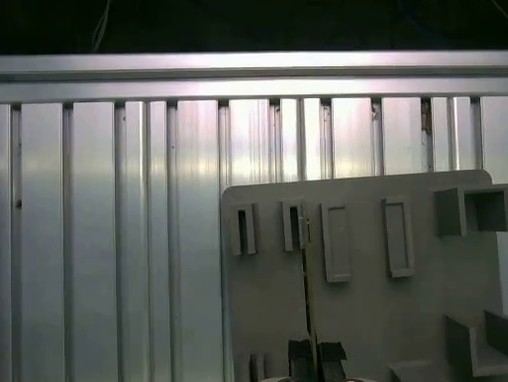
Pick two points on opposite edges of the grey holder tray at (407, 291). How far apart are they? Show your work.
Real span: about 20.6 cm
Edge pixels: (230, 309), (500, 291)
Apparent span = sqrt((500 - 230)^2 + (309 - 291)^2) = 271 px
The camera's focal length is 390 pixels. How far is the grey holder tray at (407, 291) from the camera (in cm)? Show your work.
Distance = focal length * real span / apparent span = 390 * 20.6 / 271 = 29.6 cm
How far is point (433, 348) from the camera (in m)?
0.292
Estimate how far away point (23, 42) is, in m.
1.113
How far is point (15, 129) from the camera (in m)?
0.302
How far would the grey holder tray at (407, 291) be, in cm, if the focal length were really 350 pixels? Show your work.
Distance = focal length * real span / apparent span = 350 * 20.6 / 271 = 26.6 cm
